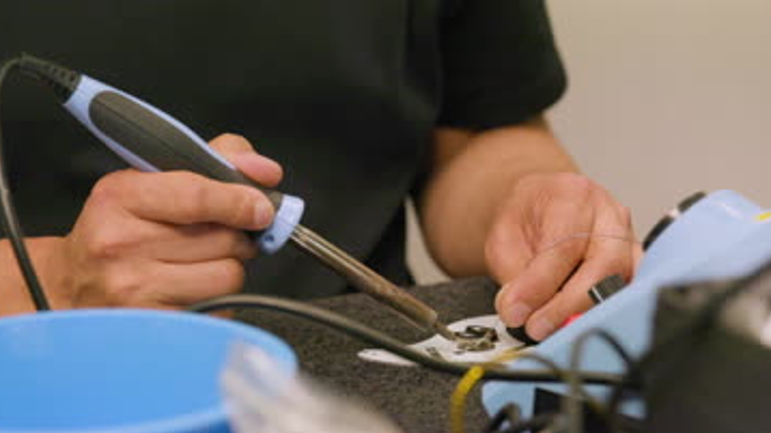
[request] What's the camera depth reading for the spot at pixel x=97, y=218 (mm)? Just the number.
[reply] 710
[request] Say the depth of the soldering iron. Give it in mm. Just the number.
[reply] 683
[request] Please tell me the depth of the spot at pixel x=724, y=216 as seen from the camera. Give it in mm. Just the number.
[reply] 600
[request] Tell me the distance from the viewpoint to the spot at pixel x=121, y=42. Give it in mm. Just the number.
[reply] 865
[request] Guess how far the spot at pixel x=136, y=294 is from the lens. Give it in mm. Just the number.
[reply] 697
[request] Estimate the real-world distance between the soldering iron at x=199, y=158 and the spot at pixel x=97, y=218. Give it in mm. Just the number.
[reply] 62
